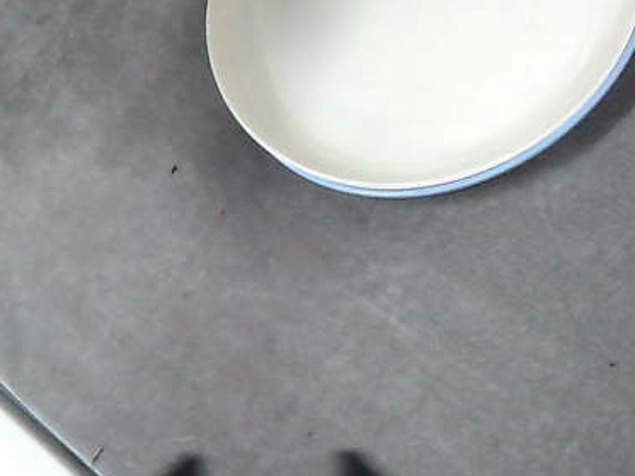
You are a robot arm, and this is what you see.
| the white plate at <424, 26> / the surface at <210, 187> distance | 5.3 inches. |
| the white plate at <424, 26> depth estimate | 15.4 inches. |
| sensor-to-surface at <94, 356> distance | 15.7 inches. |
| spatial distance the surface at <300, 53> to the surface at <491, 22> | 3.8 inches. |
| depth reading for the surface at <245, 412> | 14.1 inches. |
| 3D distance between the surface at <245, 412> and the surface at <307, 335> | 1.8 inches. |
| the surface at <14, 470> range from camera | 15.2 inches. |
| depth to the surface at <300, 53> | 16.2 inches. |
